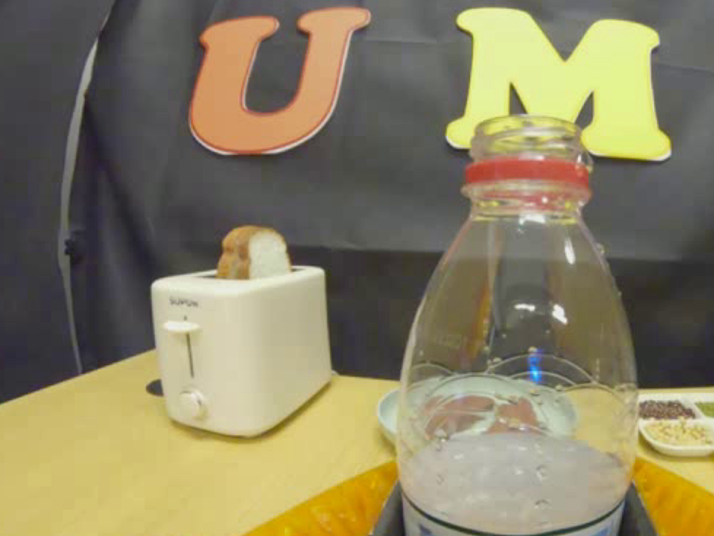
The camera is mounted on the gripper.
The camera depth at the orange ribbed mat at [305, 535] is 0.101 metres.
The camera depth at the white toaster at [240, 345] is 0.416 metres.
The camera depth at point [622, 151] is 0.599 metres.
The camera depth at point [434, 349] is 0.103 metres.
The camera depth at point [124, 406] is 0.478 metres.
The camera depth at point [543, 189] is 0.099 metres.
